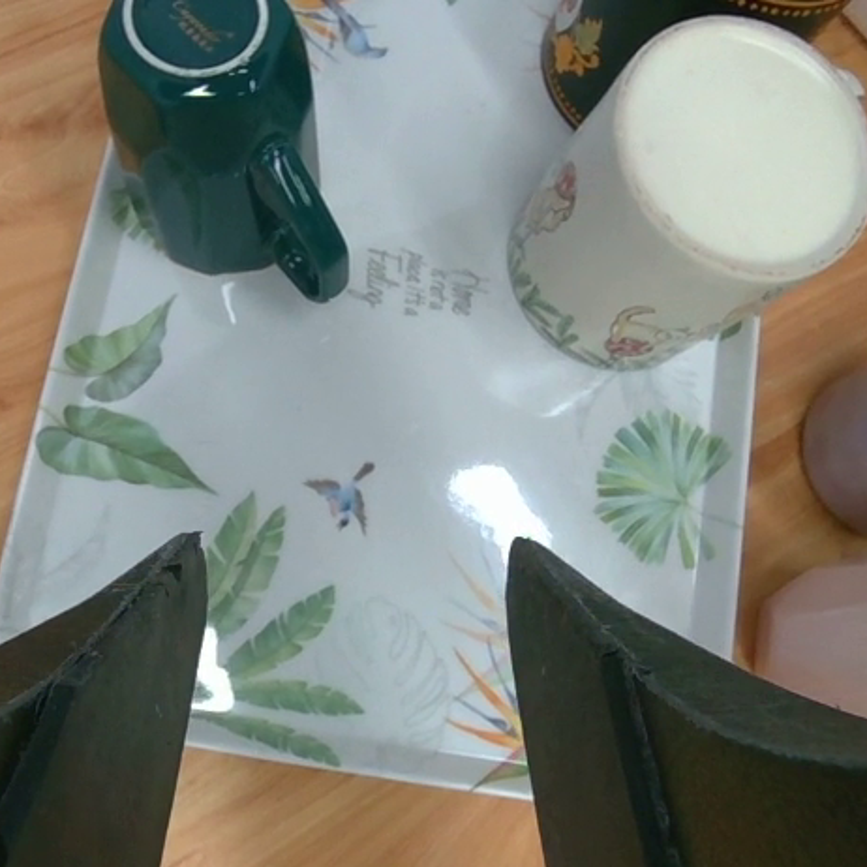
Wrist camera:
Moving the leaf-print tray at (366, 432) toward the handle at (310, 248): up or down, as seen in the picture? up
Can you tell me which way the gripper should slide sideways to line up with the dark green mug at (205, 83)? left
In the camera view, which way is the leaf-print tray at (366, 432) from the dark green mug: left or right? right
